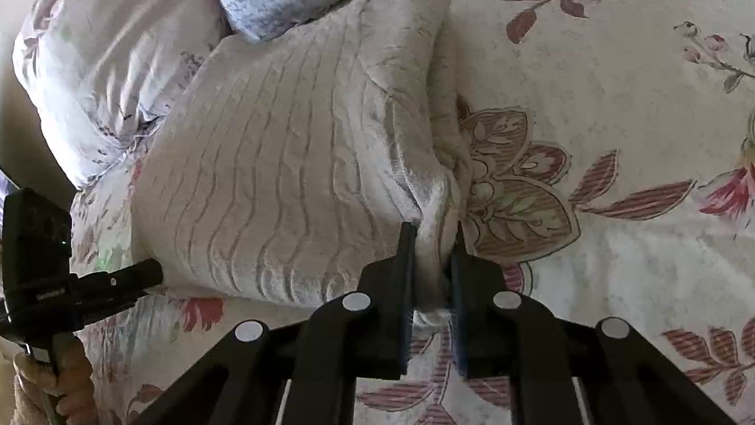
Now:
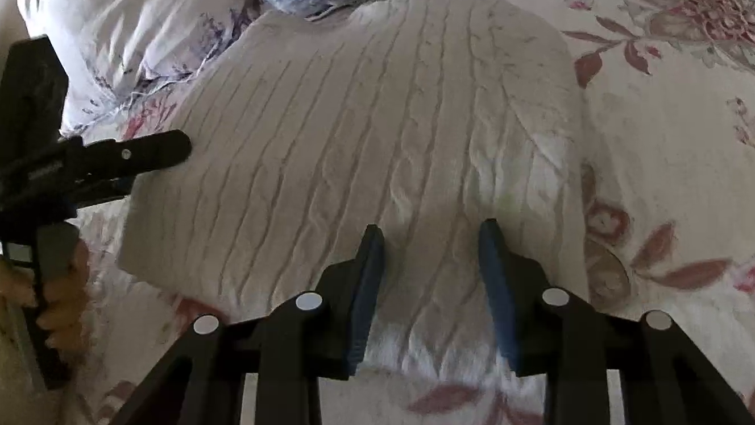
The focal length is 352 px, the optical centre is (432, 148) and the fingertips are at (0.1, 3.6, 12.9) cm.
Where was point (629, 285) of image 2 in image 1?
[569, 221]
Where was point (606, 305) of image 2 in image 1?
[544, 244]
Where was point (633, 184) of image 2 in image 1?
[569, 121]
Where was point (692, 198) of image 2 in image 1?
[638, 125]
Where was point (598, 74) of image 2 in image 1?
[533, 28]
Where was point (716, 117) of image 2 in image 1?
[661, 43]
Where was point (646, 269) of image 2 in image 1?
[588, 203]
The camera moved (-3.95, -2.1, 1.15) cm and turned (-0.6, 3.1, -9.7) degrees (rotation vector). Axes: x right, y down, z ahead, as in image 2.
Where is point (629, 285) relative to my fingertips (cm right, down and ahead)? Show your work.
Match in image 1: (569, 221)
Lens distortion: too large to triangulate
Depth by eye: about 12.1 cm
Right of the camera: about 8.2 cm
Down from the camera: about 5.7 cm
Offset = (right, down, depth) - fingertips = (8.2, 5.7, 12.1) - (0.1, 3.6, 12.9) = (8.1, 2.1, -0.8) cm
Between the fingers? no
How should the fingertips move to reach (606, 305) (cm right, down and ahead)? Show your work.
Match in image 1: (544, 244)
Lens distortion: too large to triangulate
Depth by eye: about 11.9 cm
Right of the camera: about 7.0 cm
Down from the camera: about 6.3 cm
Offset = (right, down, depth) - fingertips = (7.0, 6.3, 11.9) - (0.1, 3.6, 12.9) = (6.9, 2.7, -1.0) cm
Between the fingers? no
